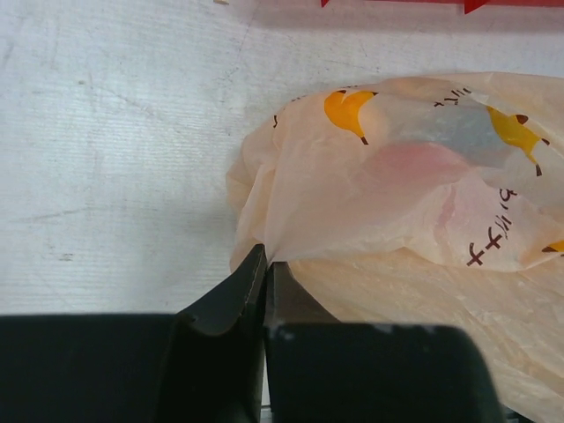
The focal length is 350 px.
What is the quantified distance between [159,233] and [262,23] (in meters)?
0.191

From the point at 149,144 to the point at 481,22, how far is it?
0.336 m

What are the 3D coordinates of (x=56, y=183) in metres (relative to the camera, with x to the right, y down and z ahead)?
(-0.166, -0.024, 0.254)

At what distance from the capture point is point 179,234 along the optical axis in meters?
0.281

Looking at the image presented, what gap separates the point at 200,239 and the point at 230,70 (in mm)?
140

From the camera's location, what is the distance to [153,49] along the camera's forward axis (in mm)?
263

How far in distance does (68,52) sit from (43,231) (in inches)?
5.20

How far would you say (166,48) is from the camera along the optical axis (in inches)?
10.43

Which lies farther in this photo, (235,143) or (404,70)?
(404,70)

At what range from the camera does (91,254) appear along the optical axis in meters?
0.265

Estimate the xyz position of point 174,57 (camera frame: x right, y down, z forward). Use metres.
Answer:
(-0.082, -0.123, 0.267)

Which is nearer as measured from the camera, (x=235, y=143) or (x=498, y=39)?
(x=235, y=143)

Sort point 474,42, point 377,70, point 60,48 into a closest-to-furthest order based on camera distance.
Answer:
point 60,48, point 377,70, point 474,42

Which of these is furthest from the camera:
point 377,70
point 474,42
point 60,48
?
point 474,42

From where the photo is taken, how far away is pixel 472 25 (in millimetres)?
335

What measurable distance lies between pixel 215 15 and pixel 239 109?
7.5 centimetres

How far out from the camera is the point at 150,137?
26.8 cm

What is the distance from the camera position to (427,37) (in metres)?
0.323

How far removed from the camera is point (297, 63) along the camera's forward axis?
29.3cm

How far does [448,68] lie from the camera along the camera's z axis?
1.087 ft

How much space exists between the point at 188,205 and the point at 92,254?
0.266 feet

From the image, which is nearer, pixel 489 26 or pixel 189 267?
pixel 189 267

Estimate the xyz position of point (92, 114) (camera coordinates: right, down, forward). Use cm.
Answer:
(-14.0, -7.6, 25.6)
